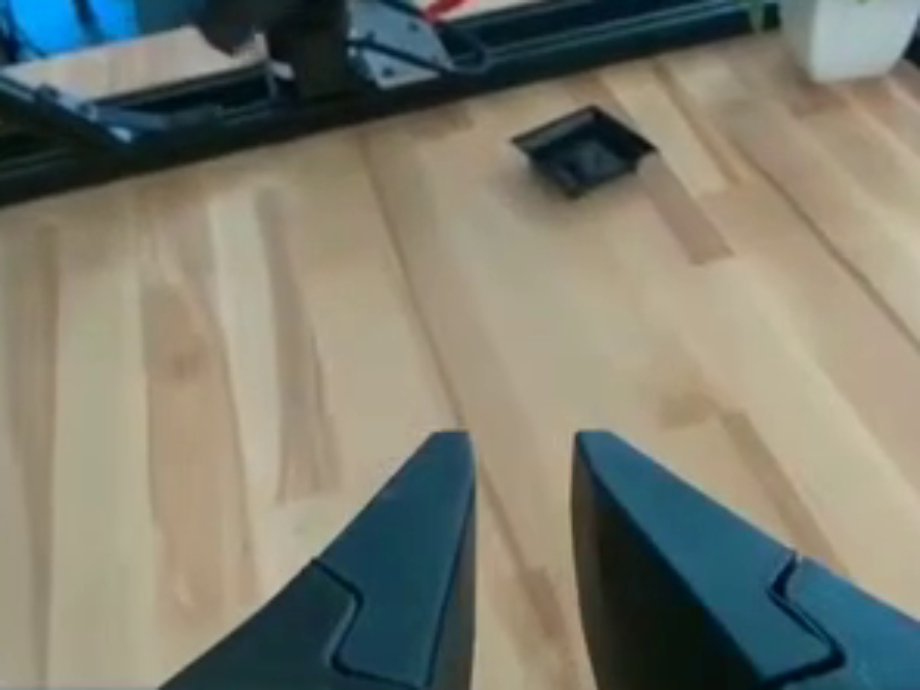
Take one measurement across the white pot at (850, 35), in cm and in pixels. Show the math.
Physical size ~ 7.2 cm
Edge pixels: (788, 38), (915, 27)
Size in pixels = sqrt((915 - 788)**2 + (38 - 27)**2) = 127 px
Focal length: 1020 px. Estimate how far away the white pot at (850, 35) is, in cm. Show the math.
Distance from the camera = focal length * physical size / size in pixels = 1020 * 7.2 / 127 = 57.8 cm
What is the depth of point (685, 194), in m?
0.566
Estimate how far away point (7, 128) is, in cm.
65.4
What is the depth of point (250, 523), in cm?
43.2
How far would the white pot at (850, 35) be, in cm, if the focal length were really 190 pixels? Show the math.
Distance from the camera = focal length * physical size / size in pixels = 190 * 7.2 / 127 = 10.8 cm
